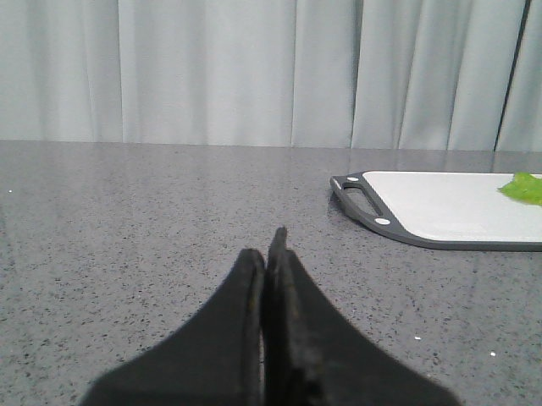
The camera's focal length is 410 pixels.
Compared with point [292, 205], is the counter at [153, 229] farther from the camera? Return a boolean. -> False
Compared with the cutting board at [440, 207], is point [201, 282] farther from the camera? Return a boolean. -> False
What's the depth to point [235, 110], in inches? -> The camera is 29.4in from point [235, 110].
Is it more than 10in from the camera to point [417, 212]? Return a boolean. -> True
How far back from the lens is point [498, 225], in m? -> That's 0.427m.
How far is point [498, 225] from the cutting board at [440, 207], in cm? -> 6.1cm or so.
